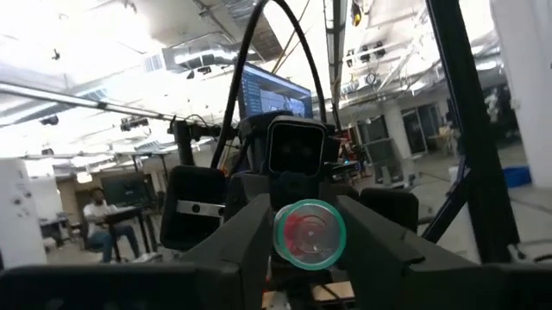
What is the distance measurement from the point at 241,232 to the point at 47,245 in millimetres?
5959

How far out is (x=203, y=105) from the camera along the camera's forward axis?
4.829 meters

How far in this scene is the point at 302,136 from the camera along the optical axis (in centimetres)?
22.7

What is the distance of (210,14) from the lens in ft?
10.110

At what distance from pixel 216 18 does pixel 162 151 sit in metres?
2.790

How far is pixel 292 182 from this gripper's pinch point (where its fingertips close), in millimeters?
113

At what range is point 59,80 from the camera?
3.703 metres

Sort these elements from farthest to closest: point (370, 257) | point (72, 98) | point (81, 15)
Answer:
point (72, 98), point (81, 15), point (370, 257)

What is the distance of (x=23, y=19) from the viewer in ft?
8.898

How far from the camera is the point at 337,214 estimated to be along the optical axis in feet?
0.295

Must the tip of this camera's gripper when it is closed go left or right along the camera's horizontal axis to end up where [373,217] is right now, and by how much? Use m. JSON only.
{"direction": "right", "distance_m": 0.018}

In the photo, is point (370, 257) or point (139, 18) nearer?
point (370, 257)

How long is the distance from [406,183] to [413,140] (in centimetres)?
177.5

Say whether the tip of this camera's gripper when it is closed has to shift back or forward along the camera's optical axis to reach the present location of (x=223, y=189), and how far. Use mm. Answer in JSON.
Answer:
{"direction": "forward", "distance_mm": 108}

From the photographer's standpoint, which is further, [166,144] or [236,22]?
[166,144]

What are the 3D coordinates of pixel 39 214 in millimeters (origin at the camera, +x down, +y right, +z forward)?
(932, -3891, 4491)

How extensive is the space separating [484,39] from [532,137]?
1.625 metres

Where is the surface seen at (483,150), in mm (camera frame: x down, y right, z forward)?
(-12, 321, 434)

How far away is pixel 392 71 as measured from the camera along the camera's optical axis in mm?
4850

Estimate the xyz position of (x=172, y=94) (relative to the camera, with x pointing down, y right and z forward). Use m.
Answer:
(-1.083, -1.805, 4.758)

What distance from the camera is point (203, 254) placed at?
0.202ft

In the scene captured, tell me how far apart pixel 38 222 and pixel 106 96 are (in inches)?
93.47

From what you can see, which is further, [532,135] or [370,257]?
[532,135]

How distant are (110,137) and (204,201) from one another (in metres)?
5.565

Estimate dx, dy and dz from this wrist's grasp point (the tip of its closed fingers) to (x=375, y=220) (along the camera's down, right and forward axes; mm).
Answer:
(-1, 18, -28)

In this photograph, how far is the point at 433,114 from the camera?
187.14 inches

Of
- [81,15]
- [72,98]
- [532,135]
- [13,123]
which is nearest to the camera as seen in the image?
[81,15]
